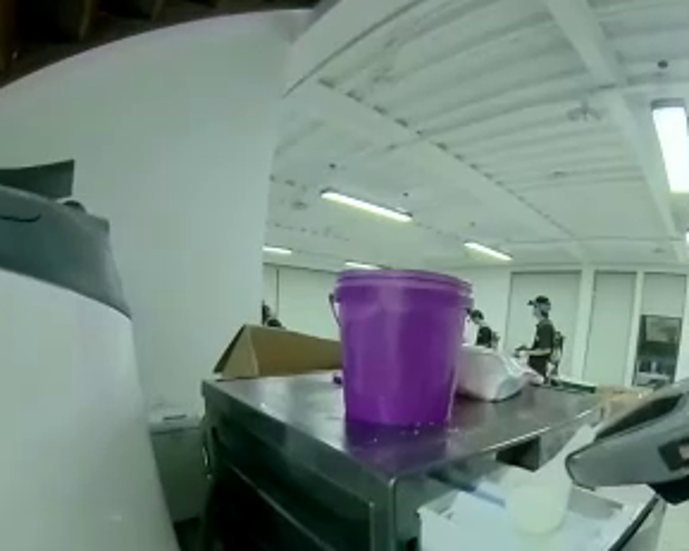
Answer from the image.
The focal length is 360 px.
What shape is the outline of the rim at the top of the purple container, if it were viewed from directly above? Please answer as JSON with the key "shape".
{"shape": "circle"}
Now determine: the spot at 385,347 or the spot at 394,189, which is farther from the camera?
The spot at 394,189.
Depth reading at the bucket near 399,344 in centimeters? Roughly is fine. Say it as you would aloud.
Thirty-seven centimetres.
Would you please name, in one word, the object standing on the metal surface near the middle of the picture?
Bucket
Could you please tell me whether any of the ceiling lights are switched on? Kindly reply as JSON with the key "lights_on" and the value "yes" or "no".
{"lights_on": "yes"}
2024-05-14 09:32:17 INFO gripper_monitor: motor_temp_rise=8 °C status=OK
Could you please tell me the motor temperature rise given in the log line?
8 °C
